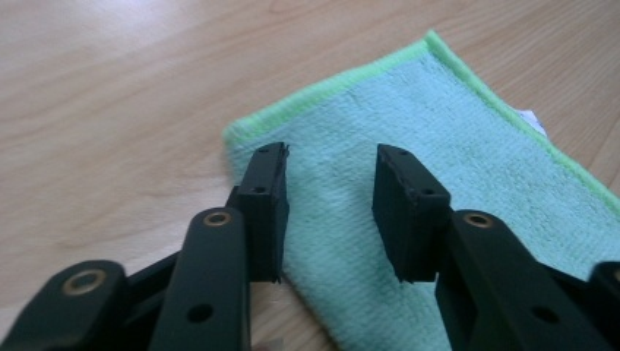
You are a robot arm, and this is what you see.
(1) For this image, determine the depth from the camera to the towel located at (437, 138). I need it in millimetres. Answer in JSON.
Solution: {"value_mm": 121}
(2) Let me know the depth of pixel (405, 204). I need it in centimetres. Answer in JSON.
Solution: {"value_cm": 7.5}
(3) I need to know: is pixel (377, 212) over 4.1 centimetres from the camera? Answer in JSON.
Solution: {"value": true}
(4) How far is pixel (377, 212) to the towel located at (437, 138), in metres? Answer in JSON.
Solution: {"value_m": 0.046}
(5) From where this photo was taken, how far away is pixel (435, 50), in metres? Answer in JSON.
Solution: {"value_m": 0.152}
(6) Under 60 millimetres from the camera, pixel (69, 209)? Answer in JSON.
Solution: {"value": false}
